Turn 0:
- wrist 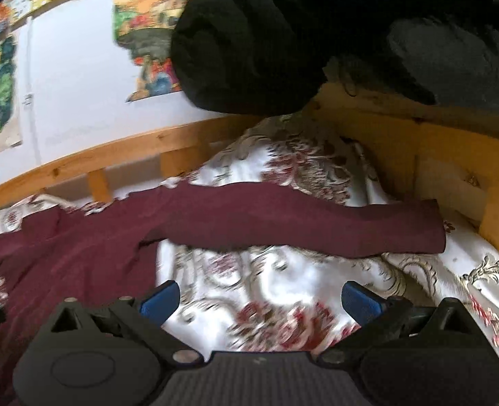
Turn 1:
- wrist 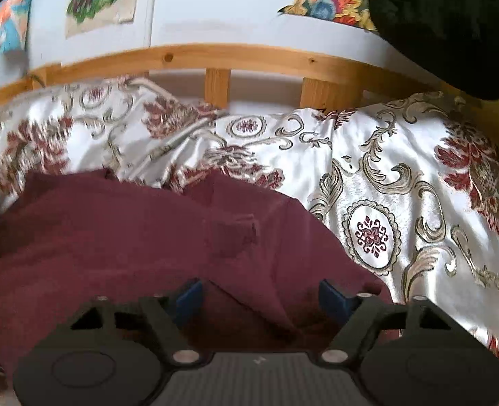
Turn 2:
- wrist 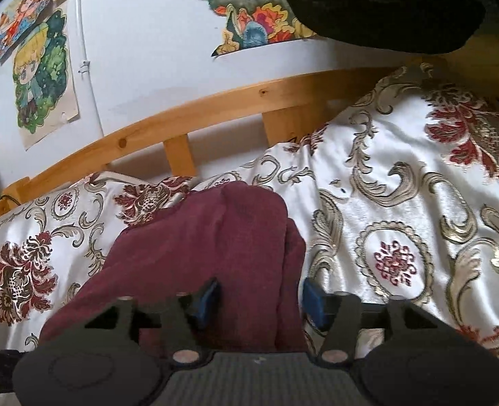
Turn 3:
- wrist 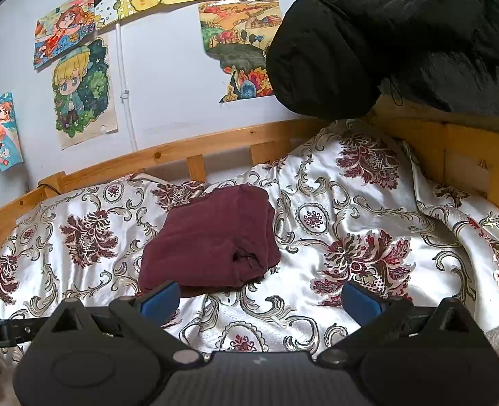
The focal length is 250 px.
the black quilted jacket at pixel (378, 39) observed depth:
34.3 cm.
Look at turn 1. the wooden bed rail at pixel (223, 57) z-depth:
43.3 cm.
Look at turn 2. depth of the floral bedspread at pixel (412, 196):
19.8 cm.
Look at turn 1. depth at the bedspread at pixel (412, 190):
24.1 cm.
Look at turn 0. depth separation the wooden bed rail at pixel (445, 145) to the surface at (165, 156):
28.4 cm.
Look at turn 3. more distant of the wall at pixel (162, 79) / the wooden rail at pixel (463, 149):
The wall.
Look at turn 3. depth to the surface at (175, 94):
72.6 cm.
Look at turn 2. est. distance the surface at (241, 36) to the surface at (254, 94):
15.4 cm.
